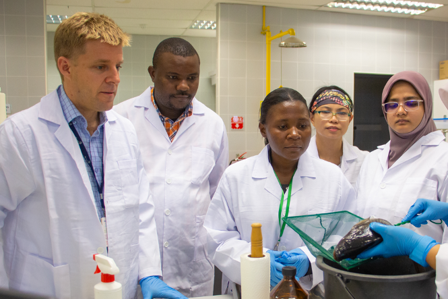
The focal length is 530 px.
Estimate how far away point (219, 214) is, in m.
1.86
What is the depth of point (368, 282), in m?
1.19
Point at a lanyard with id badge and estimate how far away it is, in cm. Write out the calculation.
Location: (95, 177)
Edge pixels: (72, 121), (108, 250)
Apparent span = sqrt((108 - 72)^2 + (250 - 121)^2) = 134 px
True span ≈ 44.0 cm
Depth = focal length * true span / apparent span = 530 * 44.0 / 134 = 174.0 cm
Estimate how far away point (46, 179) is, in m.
1.63
